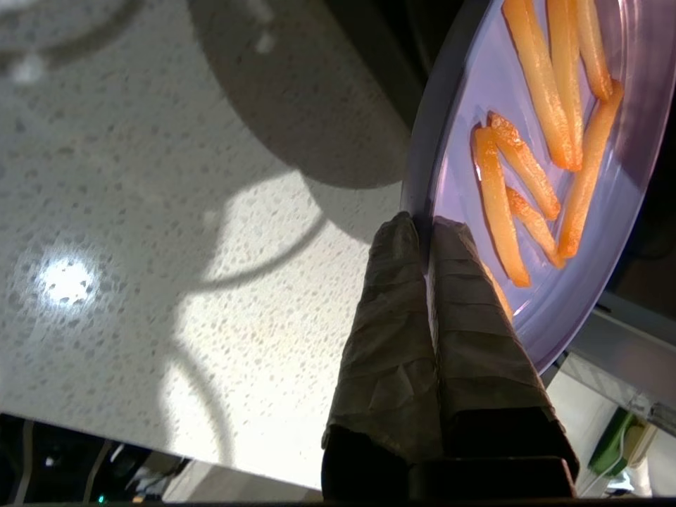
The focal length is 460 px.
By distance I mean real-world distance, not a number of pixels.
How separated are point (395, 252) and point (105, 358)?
161 millimetres

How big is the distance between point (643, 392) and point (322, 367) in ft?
0.682

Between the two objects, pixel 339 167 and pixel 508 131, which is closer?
pixel 508 131

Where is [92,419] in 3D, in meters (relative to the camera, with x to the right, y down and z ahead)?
(-0.111, 0.076, 0.219)

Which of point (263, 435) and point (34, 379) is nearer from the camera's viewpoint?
point (34, 379)

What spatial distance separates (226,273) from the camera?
23.5 cm

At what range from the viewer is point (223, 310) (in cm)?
24.2

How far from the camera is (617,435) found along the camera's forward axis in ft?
3.117

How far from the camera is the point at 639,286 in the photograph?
0.818 feet

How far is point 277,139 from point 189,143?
4.3 cm

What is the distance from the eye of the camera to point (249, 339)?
0.259 m

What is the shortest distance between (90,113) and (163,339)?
10.5 cm

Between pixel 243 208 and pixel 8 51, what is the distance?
0.103 metres

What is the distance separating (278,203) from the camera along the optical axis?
240 millimetres

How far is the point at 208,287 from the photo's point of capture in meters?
0.232

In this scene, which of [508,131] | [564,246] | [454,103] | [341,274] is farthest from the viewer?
[341,274]

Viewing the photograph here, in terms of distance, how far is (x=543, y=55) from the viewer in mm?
158

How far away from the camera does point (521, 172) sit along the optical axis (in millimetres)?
176

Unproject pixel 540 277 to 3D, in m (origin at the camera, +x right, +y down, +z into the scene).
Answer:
(0.100, 0.011, 0.218)

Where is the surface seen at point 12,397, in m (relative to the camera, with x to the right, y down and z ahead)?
(-0.129, 0.058, 0.194)

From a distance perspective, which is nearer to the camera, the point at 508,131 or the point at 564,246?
the point at 508,131

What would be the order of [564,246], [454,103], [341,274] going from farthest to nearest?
[341,274] > [564,246] > [454,103]

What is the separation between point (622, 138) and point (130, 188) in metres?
0.233
